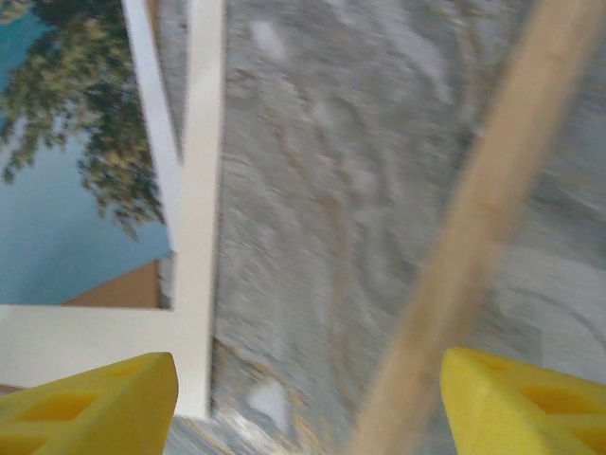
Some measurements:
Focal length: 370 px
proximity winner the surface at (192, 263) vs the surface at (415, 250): the surface at (415, 250)
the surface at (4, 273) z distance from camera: 25.6 cm
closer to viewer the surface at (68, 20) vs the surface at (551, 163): the surface at (551, 163)
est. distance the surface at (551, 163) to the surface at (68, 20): 32.2 cm
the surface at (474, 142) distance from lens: 14.4 cm
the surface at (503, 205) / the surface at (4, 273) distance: 31.0 cm
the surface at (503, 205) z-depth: 12.6 cm
